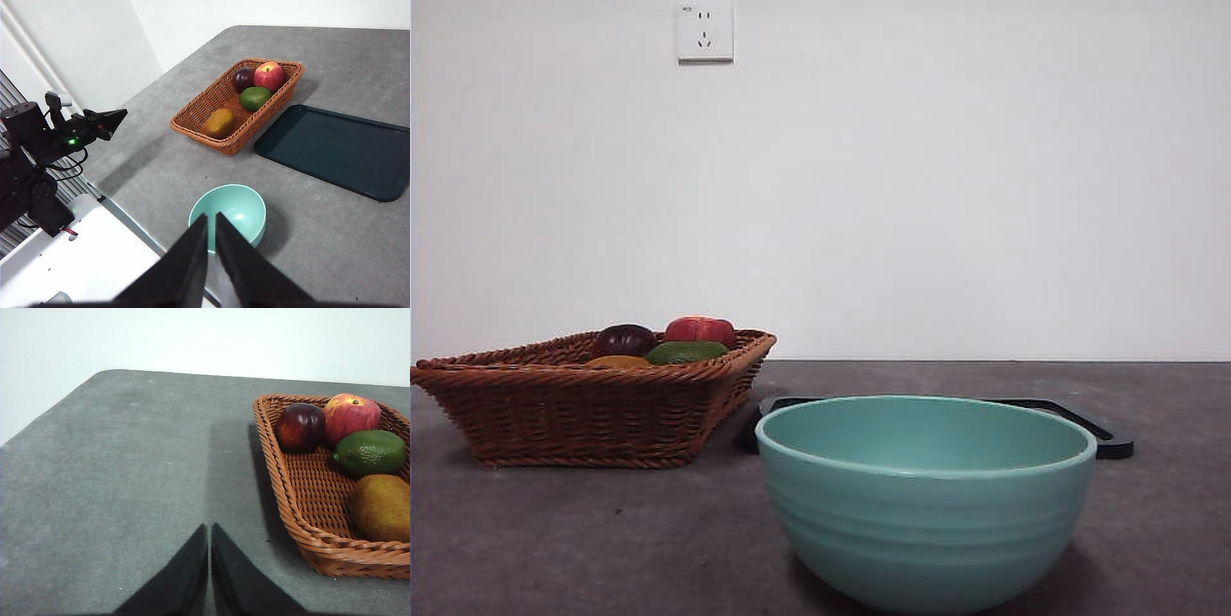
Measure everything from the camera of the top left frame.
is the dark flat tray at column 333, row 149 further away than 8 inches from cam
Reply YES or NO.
YES

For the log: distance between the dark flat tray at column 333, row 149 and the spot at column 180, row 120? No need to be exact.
13 inches

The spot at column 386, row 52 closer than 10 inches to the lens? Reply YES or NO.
NO

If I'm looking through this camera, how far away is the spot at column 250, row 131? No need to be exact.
23 inches

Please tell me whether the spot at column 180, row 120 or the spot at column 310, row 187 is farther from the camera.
The spot at column 180, row 120

